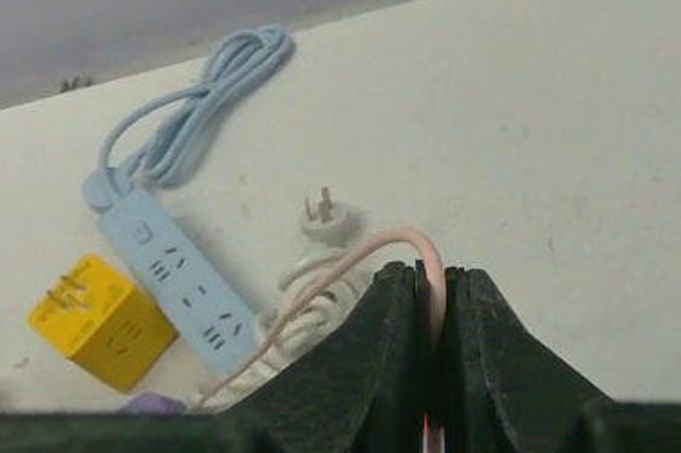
**If the white plug seen at (327,222) slid steadily rightward across the picture while the yellow cube plug seen at (105,325) stayed put, would their side-to-side gap shrink at first?**
No

**If you crop this photo a little at a time from the bottom edge, which of the yellow cube plug seen at (105,325) or the white plug seen at (327,222) gets cut off first?**
The yellow cube plug

**Coming at the white plug seen at (327,222) from the side opposite the yellow cube plug seen at (105,325): is that the left or right in the camera image?**
Right

